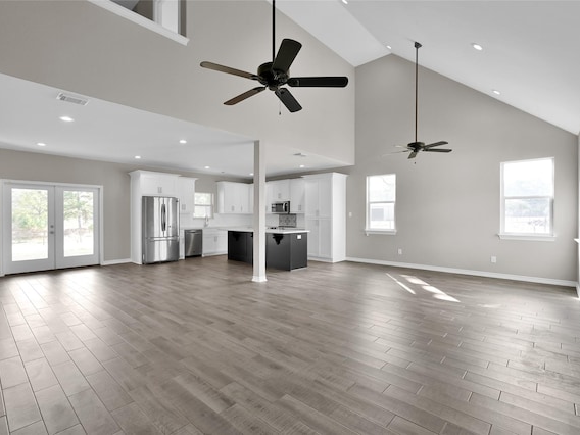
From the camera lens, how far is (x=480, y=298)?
15.3 feet

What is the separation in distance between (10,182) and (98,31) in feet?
15.2

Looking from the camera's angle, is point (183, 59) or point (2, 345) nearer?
point (2, 345)

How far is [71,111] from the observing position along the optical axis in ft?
12.9

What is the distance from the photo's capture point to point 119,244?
25.3ft

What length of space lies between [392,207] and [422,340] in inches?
194

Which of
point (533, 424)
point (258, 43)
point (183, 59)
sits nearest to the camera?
point (533, 424)

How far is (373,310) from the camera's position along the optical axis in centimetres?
396

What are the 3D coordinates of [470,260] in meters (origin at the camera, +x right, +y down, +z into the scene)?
(3.74, 0.91, 6.46)

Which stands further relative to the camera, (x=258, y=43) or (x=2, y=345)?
(x=258, y=43)

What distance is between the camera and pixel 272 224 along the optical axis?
34.0 feet

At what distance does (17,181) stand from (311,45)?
6.92m

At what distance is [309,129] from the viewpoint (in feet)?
21.6

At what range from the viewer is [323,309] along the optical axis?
156 inches

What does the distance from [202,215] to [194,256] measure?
4.70ft

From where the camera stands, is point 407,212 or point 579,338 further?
point 407,212

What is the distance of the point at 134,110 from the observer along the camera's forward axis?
3892 mm

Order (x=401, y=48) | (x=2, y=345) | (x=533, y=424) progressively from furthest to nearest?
(x=401, y=48)
(x=2, y=345)
(x=533, y=424)

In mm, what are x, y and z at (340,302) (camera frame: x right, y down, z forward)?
(711, 1214, 4321)

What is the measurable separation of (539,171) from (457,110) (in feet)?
6.26

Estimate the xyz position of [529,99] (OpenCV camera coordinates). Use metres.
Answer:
(3.74, -1.84, 4.90)

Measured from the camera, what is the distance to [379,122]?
25.4 feet

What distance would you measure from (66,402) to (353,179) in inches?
292
